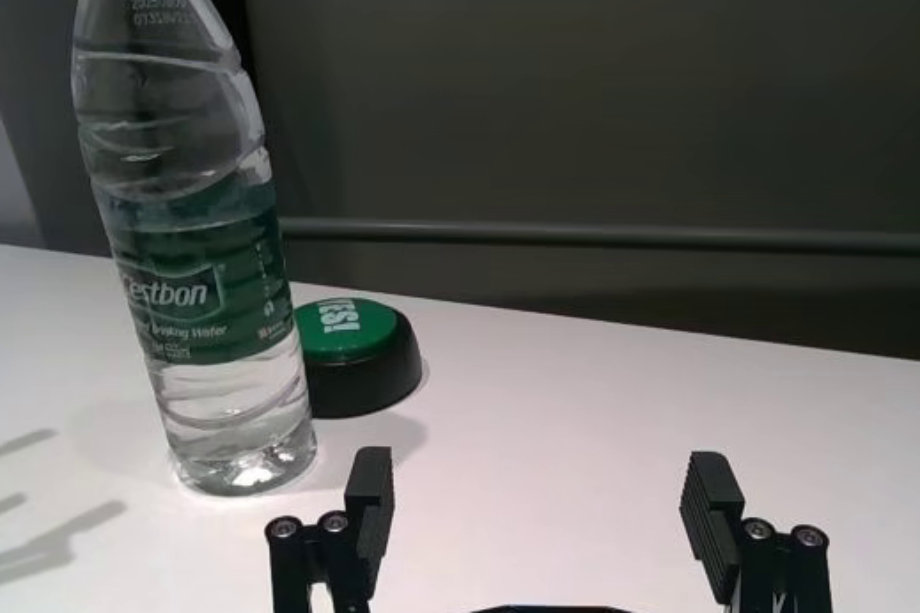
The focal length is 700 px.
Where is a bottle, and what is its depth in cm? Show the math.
Location: (167, 114)
Opposite edges: (109, 237), (274, 196)
Size in the image = √((274 − 109)² + (237 − 196)²) = 170 px
Actual size ≈ 5.7 cm
Distance = focal length × actual size / size in the image = 700 × 5.7 / 170 = 23.5 cm
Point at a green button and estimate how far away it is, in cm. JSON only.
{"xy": [341, 330], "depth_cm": 35.3}
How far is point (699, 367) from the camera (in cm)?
38.8
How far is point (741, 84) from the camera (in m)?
0.781
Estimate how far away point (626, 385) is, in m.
0.371
